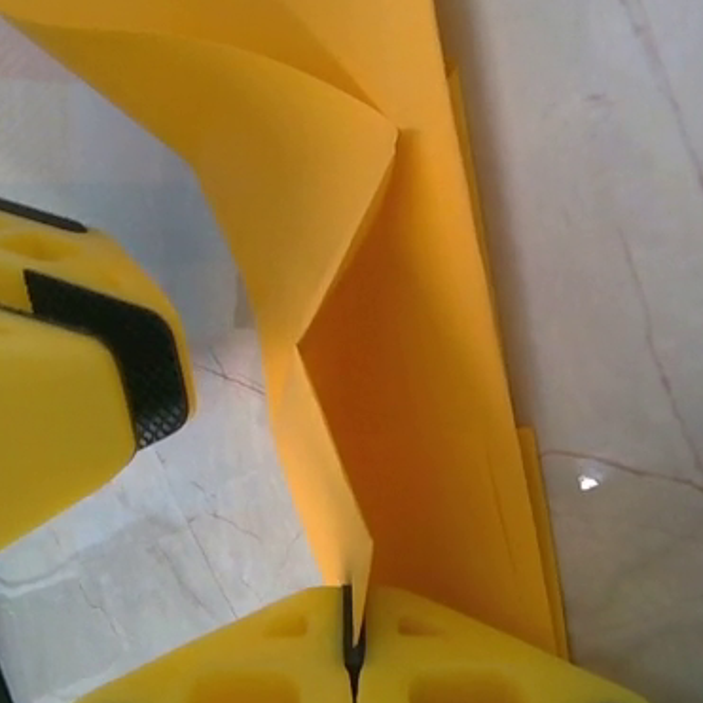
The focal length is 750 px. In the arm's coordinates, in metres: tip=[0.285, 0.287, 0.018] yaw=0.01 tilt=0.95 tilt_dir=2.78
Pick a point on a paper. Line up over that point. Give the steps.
Paper: pixel (258, 23)
Where the gripper would land: (406, 607)
Offset right in the image ≈ -0.025 m
Offset up in the image ≈ 0.078 m
Image right, in the arm's axes = (cos(yaw), sin(yaw)) = (cos(0.01), sin(0.01)) = (1.000, 0.010)
Image up, in the arm's axes = (-sin(yaw), cos(yaw)) = (-0.010, 1.000)
Move = offset right × image right + offset up × image up = -0.025 × (1.000, 0.010) + 0.078 × (-0.010, 1.000) = (-0.026, 0.078) m
Goal = tip + move = (0.285, 0.287) + (-0.026, 0.078) = (0.259, 0.365) m
Distance to move = √((-0.026)² + 0.078²) = 0.082 m
Already lined up (within 0.02 m)? 0.082 ≥ 0.02, so no
